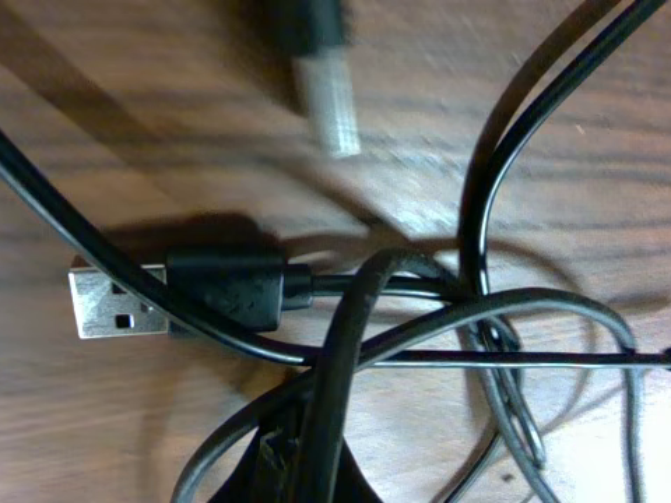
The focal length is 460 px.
How far back from the lens is point column 551, row 227? I need it in cm. Answer in JSON. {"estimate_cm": 10.0}
Compute the norm of the vector from point column 183, row 109 to point column 551, row 227. I need it in cm. Answer in JSON. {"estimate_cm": 7.9}
Point column 16, row 280 is how far from the camera? I need it in cm. Answer in JSON. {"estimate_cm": 6.2}
Judge whether point column 183, row 109 lies more than 3 centimetres away from the camera. Answer in JSON. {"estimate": true}
Estimate the camera's range to point column 55, row 363. I need it in cm. Answer in JSON. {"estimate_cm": 7.1}
Depth of point column 238, row 241 from the viewer? I need it in cm. Answer in JSON. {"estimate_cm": 7.2}
Checking: how far is point column 350, row 94 from my camera right now? I need it in cm. Answer in JSON. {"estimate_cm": 6.7}
More than 10 centimetres between the camera and point column 596, row 53? Answer in JSON. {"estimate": false}
